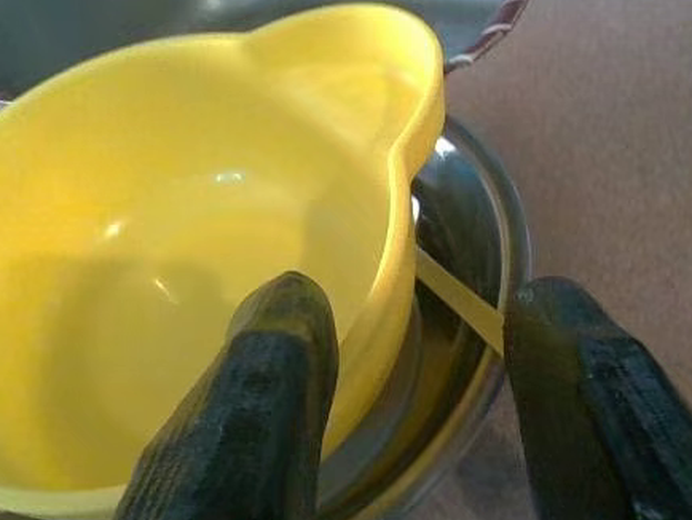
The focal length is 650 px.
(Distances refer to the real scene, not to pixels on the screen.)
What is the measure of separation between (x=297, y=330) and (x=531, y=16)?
191mm

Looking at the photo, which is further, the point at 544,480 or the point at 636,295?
the point at 636,295

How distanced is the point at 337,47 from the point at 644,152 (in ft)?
0.291

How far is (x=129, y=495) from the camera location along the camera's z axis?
0.203 feet

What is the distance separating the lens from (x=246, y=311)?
0.088 m

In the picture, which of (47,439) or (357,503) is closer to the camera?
(357,503)

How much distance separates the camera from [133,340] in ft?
0.575

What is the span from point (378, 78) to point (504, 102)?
61 millimetres

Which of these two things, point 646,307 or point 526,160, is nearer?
point 646,307

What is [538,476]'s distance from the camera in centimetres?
8.9

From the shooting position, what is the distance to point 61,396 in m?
0.165

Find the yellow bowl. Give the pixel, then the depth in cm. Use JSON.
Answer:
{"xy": [136, 246], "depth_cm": 18.7}

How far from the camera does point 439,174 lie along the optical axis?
0.610 feet

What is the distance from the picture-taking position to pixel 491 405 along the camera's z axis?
141 millimetres

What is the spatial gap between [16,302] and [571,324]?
0.146 metres

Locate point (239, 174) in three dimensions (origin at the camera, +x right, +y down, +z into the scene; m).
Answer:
(-0.030, -0.024, 0.186)

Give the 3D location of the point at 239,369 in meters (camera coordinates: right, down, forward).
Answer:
(-0.012, 0.012, 0.070)

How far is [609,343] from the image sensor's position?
72 millimetres
